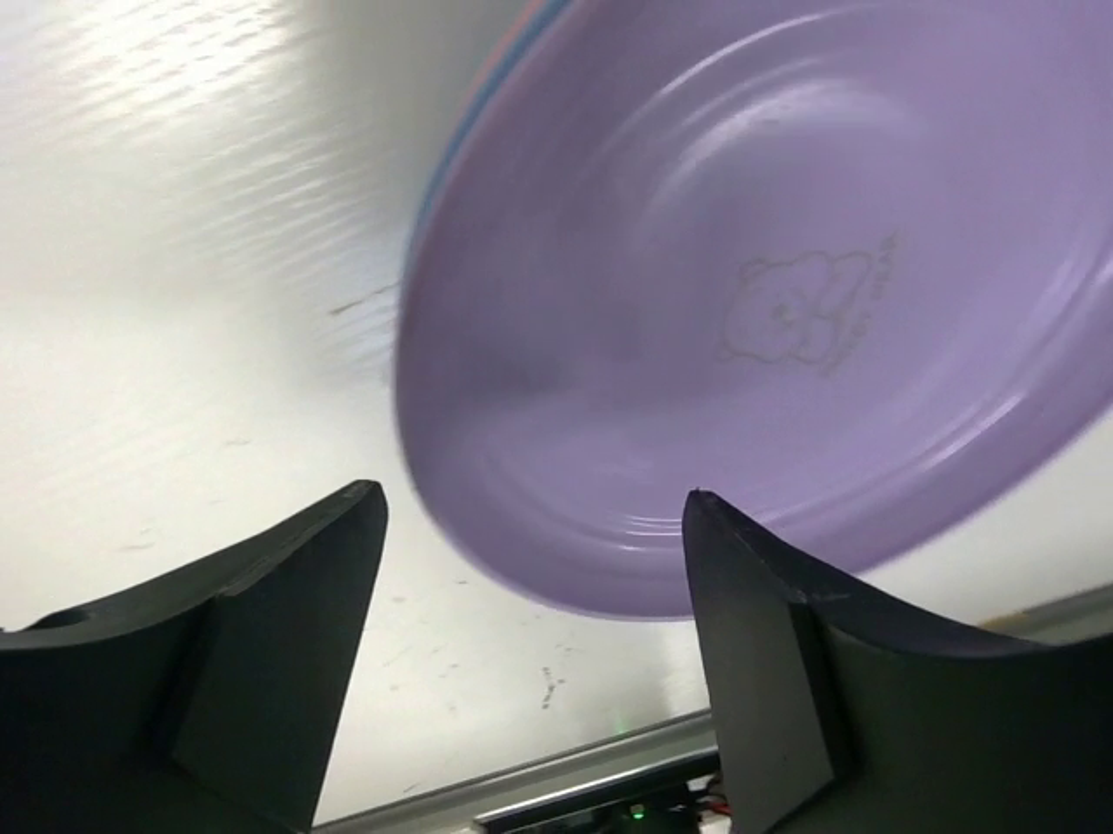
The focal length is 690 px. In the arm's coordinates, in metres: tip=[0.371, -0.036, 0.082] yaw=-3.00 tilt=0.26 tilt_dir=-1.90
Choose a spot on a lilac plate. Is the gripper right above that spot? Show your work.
Lilac plate: at (767, 252)
Going straight down, the gripper lands at: (518, 412)
Gap right in the image ≈ 0.062 m
Gap up in the image ≈ 0.038 m
Image right, in the arm's axes = (cos(yaw), sin(yaw)) = (cos(-3.00), sin(-3.00)) = (-0.990, -0.141)
Image up, in the arm's axes = (-sin(yaw), cos(yaw)) = (0.141, -0.990)
Move = gap right · image right + gap up · image up = 0.062 · (-0.990, -0.141) + 0.038 · (0.141, -0.990) = (-0.056, -0.046) m
New position = tip + move = (0.371, -0.036) + (-0.056, -0.046) = (0.315, -0.082) m
Distance to move = √((-0.056)² + (-0.046)²) = 0.072 m
Lined up (within 0.02 m)? 0.072 ≥ 0.02, so no
